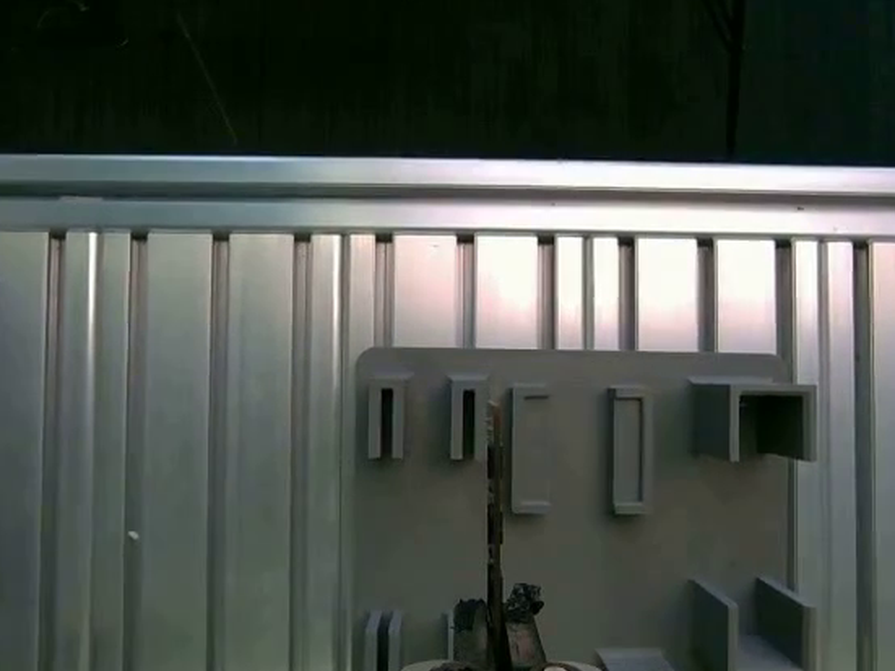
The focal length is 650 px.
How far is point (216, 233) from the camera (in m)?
0.31
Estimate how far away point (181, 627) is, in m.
0.30
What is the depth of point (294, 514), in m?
0.31
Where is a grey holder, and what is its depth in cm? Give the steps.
Position in the image: (775, 653)
Endpoints: (691, 632), (814, 632)
Apparent size = 814 - 691 = 123 px
Actual size ≈ 5.2 cm
Distance from the camera = focal length * actual size / apparent size = 650 * 5.2 / 123 = 27.5 cm
